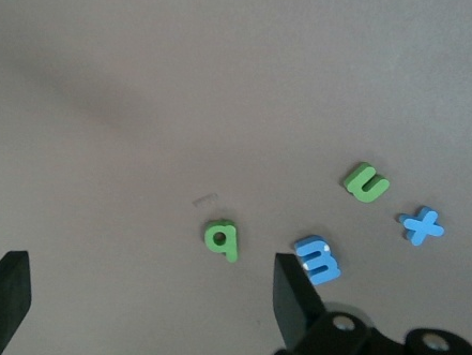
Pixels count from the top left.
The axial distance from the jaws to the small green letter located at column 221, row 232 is 159 mm.
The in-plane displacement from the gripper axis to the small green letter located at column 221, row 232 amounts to 44 mm right and 40 mm down.
